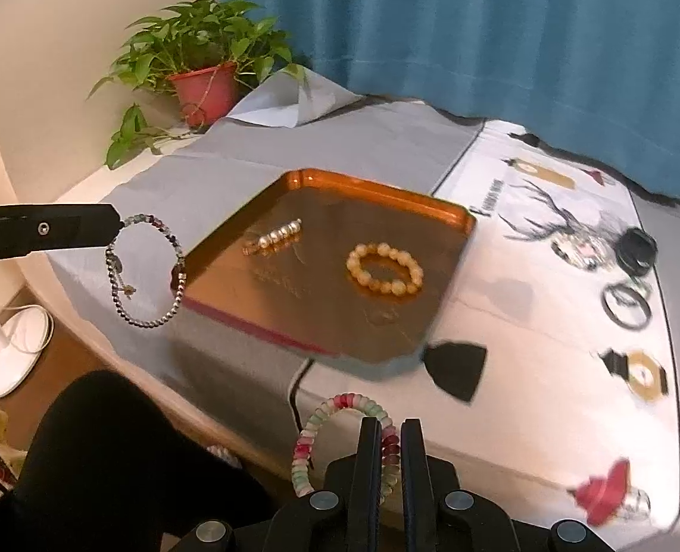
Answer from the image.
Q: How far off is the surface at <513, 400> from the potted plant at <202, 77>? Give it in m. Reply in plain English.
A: roughly 0.747 metres
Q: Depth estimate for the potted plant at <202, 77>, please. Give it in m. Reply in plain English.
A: The potted plant at <202, 77> sits about 0.622 metres away.
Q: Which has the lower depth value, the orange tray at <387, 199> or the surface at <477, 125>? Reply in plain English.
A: Should be the orange tray at <387, 199>.
